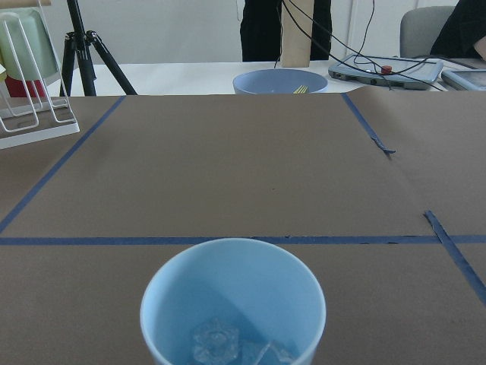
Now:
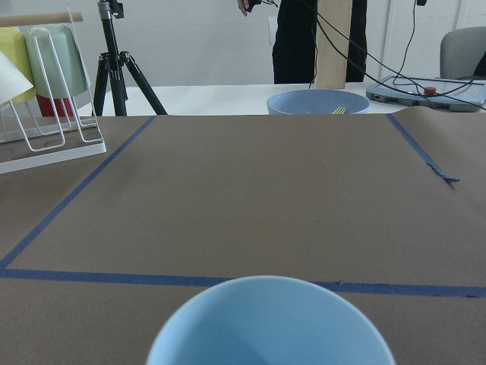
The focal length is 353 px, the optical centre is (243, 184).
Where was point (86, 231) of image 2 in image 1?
[69, 203]
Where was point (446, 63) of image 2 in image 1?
[405, 42]
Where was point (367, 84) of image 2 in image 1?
[330, 62]
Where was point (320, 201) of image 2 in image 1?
[277, 172]
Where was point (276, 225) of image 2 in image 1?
[238, 193]
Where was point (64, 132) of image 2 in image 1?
[37, 113]
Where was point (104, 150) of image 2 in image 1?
[77, 130]
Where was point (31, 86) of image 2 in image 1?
[4, 69]
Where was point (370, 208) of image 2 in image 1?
[319, 177]
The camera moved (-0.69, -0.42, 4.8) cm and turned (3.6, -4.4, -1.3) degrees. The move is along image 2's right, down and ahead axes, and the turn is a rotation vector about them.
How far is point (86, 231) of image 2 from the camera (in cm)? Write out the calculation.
In image 1: (69, 203)
Lens distortion: small
Without the rotation = (69, 203) rotated by (-3.6, 4.4, 1.3) degrees = (100, 221)
Disparity in x = 100 - 86 = 14 px
Pixels from centre = 100 - 243 = -143 px
Depth = (focal length · move right - pixels from centre · move ahead) / disparity = (353 · (-0.69) - (-143) · 4.8) / 14 = (-243.57 - (-686.4)) / 14 = 442.83 / 14 = 31.6 cm
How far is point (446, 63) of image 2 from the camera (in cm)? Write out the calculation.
In image 1: (405, 42)
Lens distortion: small
Without the rotation = (405, 42) rotated by (-3.6, 4.4, 1.3) degrees = (438, 66)
Disparity in x = 438 - 446 = -8 px, too small to triangulate
Depth ≈ 142.2 cm
